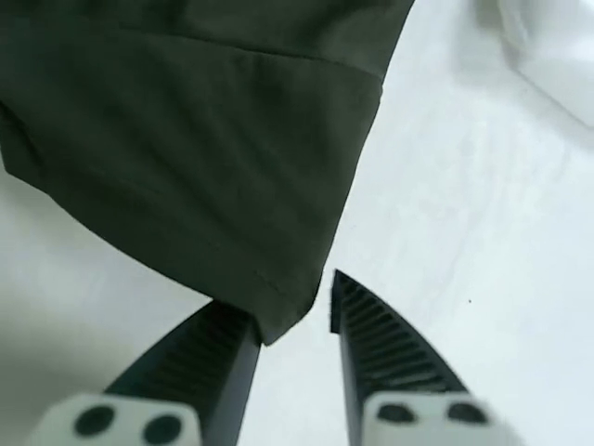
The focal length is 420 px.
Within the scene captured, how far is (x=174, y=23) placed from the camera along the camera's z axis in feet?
0.493

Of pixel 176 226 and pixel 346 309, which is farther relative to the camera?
pixel 176 226

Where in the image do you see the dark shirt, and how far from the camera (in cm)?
(187,139), 14.6 cm

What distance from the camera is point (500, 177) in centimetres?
17.4

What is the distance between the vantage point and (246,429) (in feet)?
0.613

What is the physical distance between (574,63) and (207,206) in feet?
0.442

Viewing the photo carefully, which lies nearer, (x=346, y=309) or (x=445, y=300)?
(x=346, y=309)

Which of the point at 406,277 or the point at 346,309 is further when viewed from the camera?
the point at 406,277

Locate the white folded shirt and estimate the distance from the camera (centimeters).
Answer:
[557, 47], 14.0 centimeters

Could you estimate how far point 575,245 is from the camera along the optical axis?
182 mm

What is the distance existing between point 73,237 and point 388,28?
0.146 metres

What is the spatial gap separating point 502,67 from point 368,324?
0.402 ft

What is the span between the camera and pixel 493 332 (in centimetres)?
18.7

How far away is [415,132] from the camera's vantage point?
0.169 metres

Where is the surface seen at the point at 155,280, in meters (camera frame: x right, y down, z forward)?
(-0.062, 0.023, 0.172)

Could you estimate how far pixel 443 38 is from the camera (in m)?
0.163

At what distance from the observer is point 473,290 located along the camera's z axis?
183 mm

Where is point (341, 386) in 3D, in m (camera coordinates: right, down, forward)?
(0.015, 0.073, 0.187)

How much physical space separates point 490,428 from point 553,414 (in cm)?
16.4
